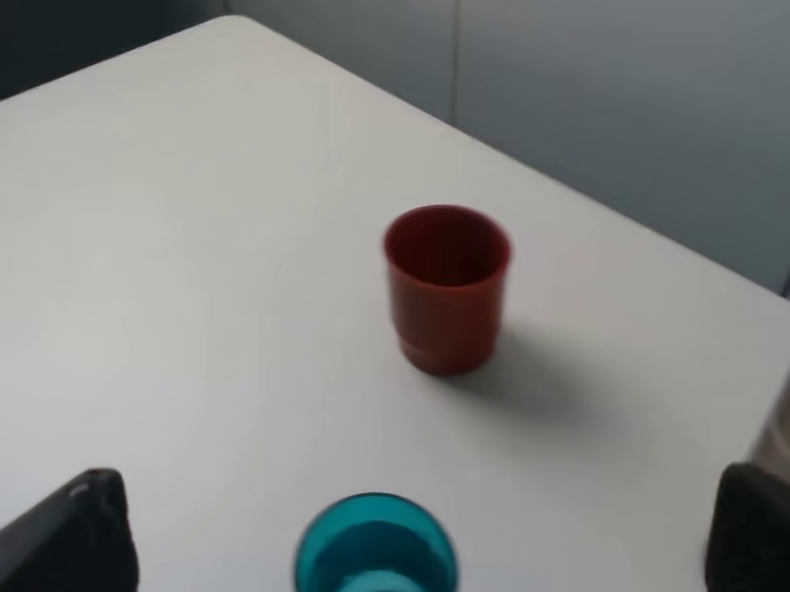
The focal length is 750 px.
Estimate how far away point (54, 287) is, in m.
0.554
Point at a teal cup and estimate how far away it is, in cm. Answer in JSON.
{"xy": [374, 554], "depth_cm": 36.3}
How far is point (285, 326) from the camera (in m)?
0.533
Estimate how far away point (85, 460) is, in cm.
45.7
